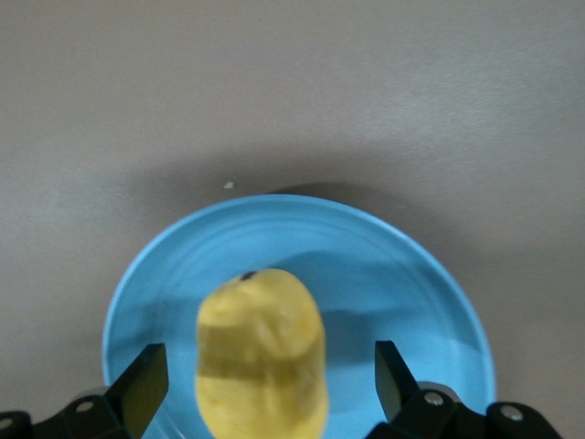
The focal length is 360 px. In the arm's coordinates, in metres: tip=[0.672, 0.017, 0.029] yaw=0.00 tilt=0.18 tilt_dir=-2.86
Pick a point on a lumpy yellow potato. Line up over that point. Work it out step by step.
Lumpy yellow potato: pixel (262, 351)
Going straight down, the gripper lands at: (271, 349)
Offset right in the image ~ 0.001 m
Offset up in the image ~ 0.009 m
Image right, in the arm's axes = (cos(yaw), sin(yaw)) = (cos(0.00), sin(0.00)) = (1.000, 0.000)
Image up, in the arm's axes = (-sin(yaw), cos(yaw)) = (0.000, 1.000)
Move = offset right * image right + offset up * image up = 0.001 * (1.000, 0.000) + 0.009 * (0.000, 1.000) = (0.001, 0.009) m
Goal = tip + move = (0.672, 0.017) + (0.001, 0.009) = (0.673, 0.026) m
Distance to move = sqrt(0.001**2 + 0.009**2) = 0.009 m
Lined up to begin with (within 0.02 m)? 0.009 < 0.02, so yes
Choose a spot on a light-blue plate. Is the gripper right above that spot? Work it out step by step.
Light-blue plate: pixel (401, 303)
Going straight down, the gripper lands at: (271, 349)
Offset right in the image ~ 0.061 m
Offset up in the image ~ 0.016 m
Image right, in the arm's axes = (cos(yaw), sin(yaw)) = (cos(0.00), sin(0.00)) = (1.000, 0.000)
Image up, in the arm's axes = (-sin(yaw), cos(yaw)) = (0.000, 1.000)
Move = offset right * image right + offset up * image up = 0.061 * (1.000, 0.000) + 0.016 * (0.000, 1.000) = (0.061, 0.016) m
Goal = tip + move = (0.672, 0.017) + (0.061, 0.016) = (0.733, 0.033) m
Distance to move = sqrt(0.061**2 + 0.016**2) = 0.063 m
Lined up (within 0.02 m)? 0.063 >= 0.02, so no
